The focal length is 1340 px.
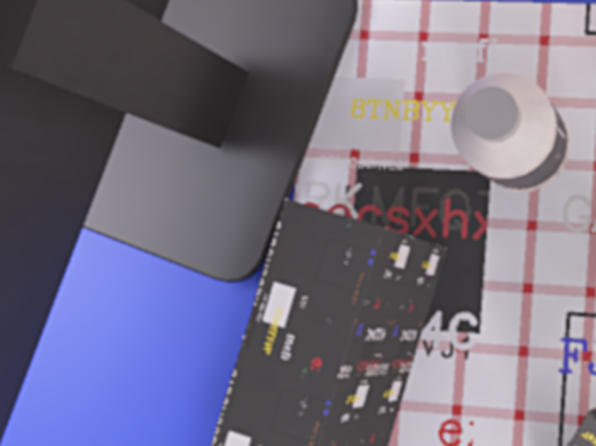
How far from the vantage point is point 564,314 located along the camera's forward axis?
2.743 ft

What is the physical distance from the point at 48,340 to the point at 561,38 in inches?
15.85

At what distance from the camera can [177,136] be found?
0.916 meters

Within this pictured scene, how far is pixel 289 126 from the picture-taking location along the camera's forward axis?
2.928 feet

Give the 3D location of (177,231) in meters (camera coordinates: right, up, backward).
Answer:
(-0.079, -0.006, -0.910)

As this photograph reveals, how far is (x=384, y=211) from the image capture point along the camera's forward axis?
878 millimetres

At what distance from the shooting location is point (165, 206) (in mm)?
914

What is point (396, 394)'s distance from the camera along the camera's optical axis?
84.2 centimetres

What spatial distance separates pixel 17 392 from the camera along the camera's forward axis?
82.9 cm

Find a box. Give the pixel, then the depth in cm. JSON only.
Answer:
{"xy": [306, 414], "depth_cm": 70.9}

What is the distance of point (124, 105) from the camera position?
76.4 cm

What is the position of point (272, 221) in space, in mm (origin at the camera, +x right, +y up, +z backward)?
(-16, 1, -890)
